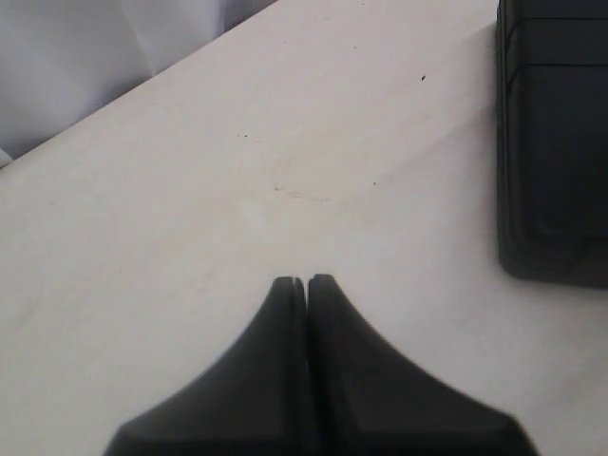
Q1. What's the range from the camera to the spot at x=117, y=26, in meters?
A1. Its depth is about 0.346 m.

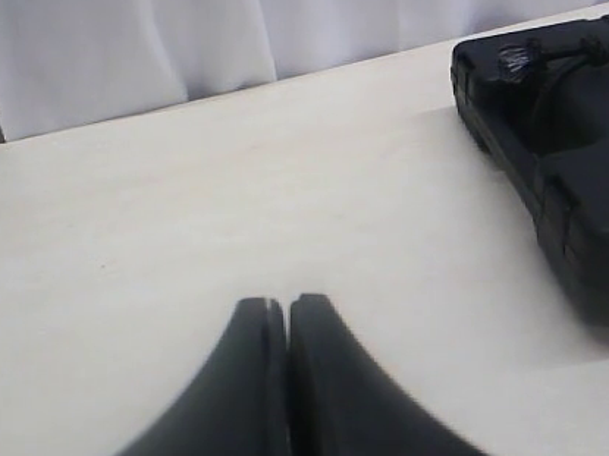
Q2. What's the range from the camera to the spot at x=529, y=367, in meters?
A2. Its depth is about 0.358 m.

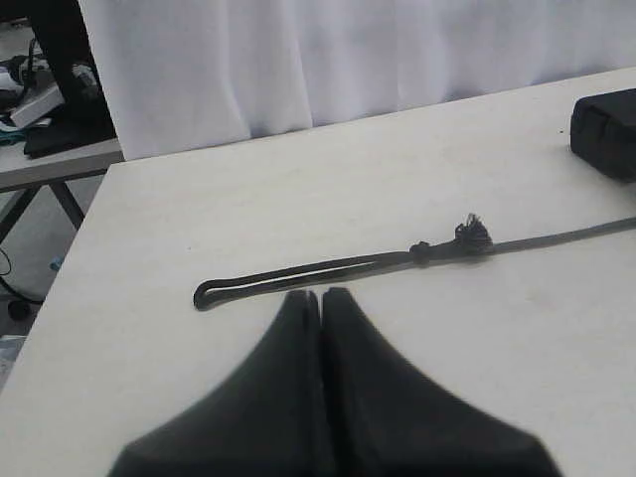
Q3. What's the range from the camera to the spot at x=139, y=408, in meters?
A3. Its depth is about 0.338 m.

